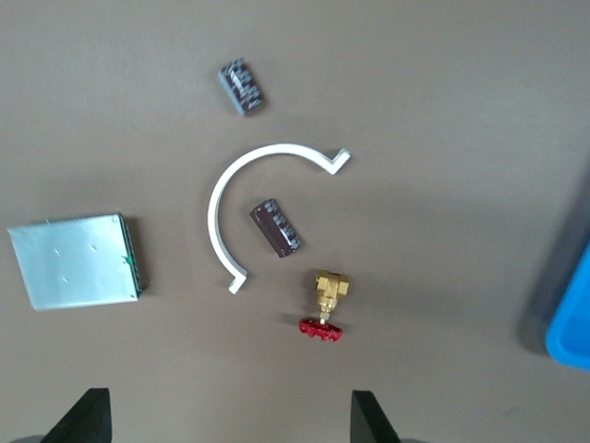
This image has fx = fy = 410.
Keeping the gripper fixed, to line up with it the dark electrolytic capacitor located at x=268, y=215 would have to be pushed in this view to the left.
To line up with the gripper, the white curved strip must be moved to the left in this image.
